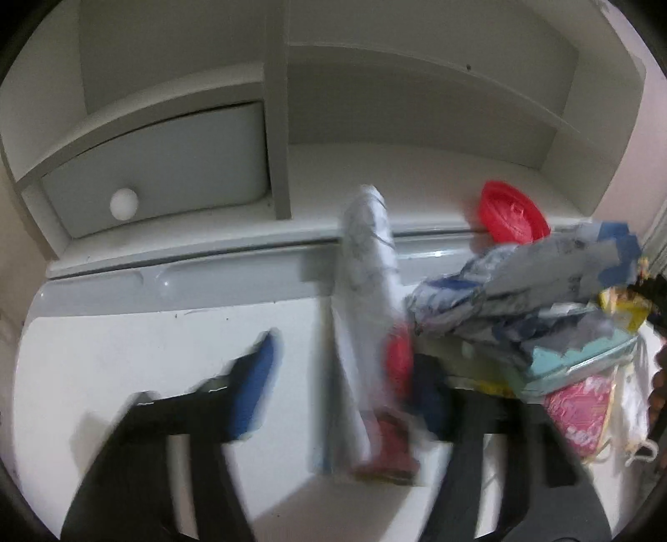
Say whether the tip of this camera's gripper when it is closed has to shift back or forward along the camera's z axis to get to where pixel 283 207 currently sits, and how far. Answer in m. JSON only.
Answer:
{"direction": "forward", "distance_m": 0.043}

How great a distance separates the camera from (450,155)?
28.8cm

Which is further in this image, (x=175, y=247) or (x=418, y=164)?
(x=418, y=164)

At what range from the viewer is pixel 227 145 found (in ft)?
0.455

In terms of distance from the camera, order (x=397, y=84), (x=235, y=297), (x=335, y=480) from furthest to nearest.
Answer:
(x=397, y=84)
(x=235, y=297)
(x=335, y=480)

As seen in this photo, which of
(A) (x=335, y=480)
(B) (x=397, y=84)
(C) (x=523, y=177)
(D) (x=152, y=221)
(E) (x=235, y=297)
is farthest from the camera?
(C) (x=523, y=177)

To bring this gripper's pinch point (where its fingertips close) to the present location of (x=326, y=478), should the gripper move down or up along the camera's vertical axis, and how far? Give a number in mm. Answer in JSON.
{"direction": "down", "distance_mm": 59}

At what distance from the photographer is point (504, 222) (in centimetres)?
18.0

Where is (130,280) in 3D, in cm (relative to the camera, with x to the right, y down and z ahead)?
(-15.0, 0.7, 14.4)

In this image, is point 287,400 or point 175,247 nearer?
point 287,400

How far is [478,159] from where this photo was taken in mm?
299

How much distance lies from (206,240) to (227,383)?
12.0 centimetres

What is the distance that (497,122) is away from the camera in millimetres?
274

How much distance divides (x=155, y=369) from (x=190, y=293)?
5.3cm

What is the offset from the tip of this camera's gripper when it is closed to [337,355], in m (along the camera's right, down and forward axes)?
(0.002, 0.008, -0.005)

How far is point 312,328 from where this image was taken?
0.135 meters

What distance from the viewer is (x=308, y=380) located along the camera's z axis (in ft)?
0.386

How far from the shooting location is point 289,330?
13.3cm

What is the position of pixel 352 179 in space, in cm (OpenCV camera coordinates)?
(1.7, -8.4, 22.5)

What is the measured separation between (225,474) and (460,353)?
0.130 m

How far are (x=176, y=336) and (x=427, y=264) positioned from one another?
0.165 m

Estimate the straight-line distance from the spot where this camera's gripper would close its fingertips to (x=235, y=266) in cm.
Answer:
7.9

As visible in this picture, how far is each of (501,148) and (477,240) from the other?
0.837ft

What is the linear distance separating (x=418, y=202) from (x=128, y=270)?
0.243 metres

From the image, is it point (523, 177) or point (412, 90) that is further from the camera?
point (523, 177)

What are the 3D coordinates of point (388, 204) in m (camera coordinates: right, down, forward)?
(0.044, -0.054, 0.203)

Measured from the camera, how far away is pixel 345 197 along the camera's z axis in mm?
205
